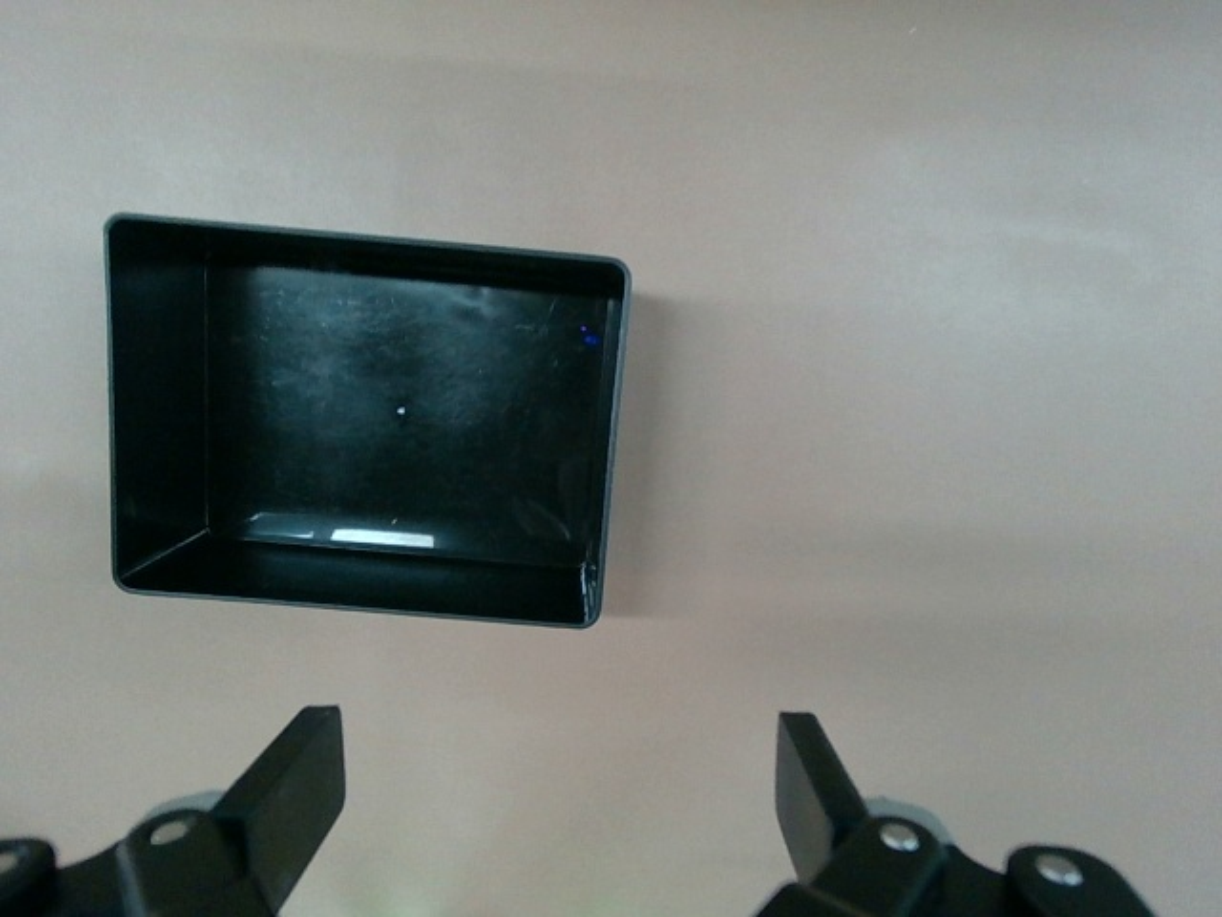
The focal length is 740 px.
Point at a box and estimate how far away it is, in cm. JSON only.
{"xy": [358, 421], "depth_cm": 55.6}
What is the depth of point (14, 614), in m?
0.58
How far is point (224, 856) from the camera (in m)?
0.11
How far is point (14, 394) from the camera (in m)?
0.56
